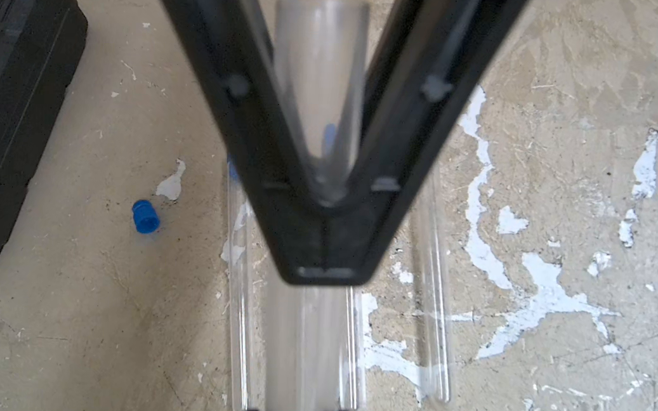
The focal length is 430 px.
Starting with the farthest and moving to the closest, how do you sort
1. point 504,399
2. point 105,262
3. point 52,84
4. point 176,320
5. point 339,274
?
point 52,84
point 105,262
point 176,320
point 504,399
point 339,274

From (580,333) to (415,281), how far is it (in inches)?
3.25

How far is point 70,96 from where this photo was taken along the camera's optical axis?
363 mm

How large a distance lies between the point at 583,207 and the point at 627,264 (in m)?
0.034

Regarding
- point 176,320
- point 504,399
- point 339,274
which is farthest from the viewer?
point 176,320

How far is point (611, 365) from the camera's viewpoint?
0.721ft

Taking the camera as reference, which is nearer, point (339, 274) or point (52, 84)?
point (339, 274)

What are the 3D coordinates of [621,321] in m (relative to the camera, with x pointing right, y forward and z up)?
(0.144, 0.225, -0.054)

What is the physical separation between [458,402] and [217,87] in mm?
217

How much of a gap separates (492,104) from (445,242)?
92mm

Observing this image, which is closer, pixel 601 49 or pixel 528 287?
pixel 528 287

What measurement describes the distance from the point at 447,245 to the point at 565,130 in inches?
3.79

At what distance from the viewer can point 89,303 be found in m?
0.285

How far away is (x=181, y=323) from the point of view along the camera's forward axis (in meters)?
0.267

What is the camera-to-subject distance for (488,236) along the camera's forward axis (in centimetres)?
25.2

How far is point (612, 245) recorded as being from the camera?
0.782 ft

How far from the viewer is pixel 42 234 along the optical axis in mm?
314

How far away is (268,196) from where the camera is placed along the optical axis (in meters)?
0.064

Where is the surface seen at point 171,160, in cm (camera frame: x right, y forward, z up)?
(-12.0, 31.5, 3.2)

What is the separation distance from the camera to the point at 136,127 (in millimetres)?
334

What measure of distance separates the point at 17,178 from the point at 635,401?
0.414m

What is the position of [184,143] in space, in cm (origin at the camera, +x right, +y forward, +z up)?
(-11.1, 31.8, 4.4)
